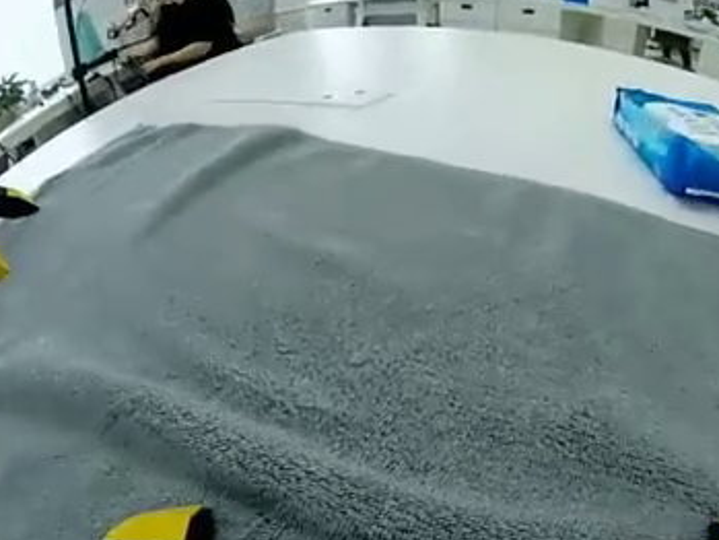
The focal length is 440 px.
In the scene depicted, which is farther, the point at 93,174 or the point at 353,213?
the point at 93,174

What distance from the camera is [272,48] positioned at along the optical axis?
890 millimetres

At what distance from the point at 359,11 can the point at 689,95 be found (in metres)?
2.503

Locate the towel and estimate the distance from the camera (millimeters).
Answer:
(394, 349), 158 millimeters

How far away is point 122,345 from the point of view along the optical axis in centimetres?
18.4

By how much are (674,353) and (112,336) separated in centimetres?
25.1

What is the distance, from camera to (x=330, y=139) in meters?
0.343

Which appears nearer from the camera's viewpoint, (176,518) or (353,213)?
(176,518)

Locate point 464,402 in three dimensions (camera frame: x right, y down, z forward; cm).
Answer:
(3.4, 4.3, 13.4)

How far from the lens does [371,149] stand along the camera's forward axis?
1.024 feet

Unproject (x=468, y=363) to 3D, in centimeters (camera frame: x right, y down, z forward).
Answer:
(3.8, 3.3, 14.7)

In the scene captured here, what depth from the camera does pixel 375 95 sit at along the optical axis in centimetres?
43.4

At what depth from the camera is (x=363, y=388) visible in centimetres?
14.6

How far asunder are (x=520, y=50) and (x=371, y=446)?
2.285 feet

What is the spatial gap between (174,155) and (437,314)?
33.1cm

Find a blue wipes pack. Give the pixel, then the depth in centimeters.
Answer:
[701, 147], 20.6 centimeters

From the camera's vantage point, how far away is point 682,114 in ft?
0.867

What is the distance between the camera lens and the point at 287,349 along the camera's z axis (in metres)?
0.166

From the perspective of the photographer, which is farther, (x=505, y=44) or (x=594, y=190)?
(x=505, y=44)
